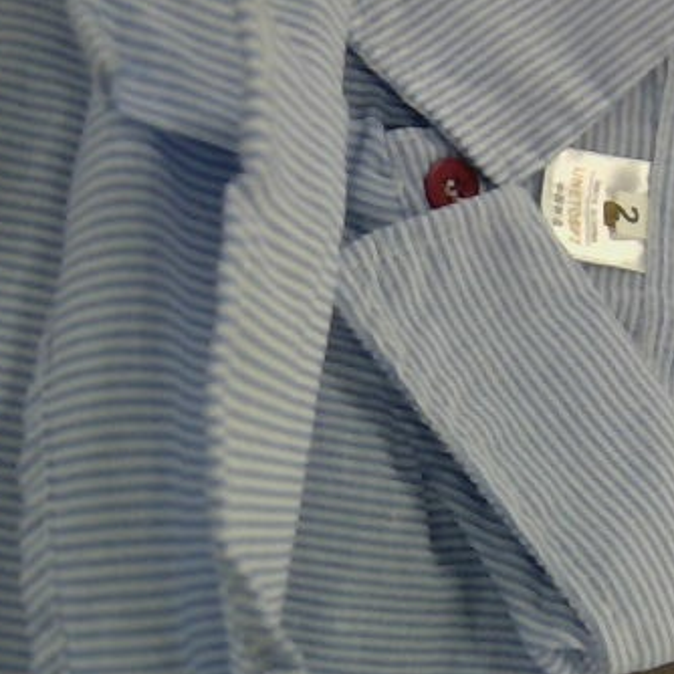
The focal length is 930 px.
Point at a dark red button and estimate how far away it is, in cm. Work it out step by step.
Pixel: (451, 180)
Opposite edges: (425, 188), (475, 171)
Span in pixels = sqrt((475 - 425)**2 + (188 - 171)**2) = 53 px
Physical span ~ 1.1 cm
Depth = focal length * physical span / span in pixels = 930 * 1.1 / 53 = 19.3 cm
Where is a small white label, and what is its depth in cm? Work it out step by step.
Pixel: (596, 194)
Opposite edges: (589, 260), (604, 156)
Span in pixels = sqrt((604 - 589)**2 + (260 - 156)**2) = 105 px
Physical span ~ 2.3 cm
Depth = focal length * physical span / span in pixels = 930 * 2.3 / 105 = 20.4 cm
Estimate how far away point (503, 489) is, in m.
0.177
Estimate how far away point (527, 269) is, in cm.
18.4
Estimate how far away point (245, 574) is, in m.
0.147
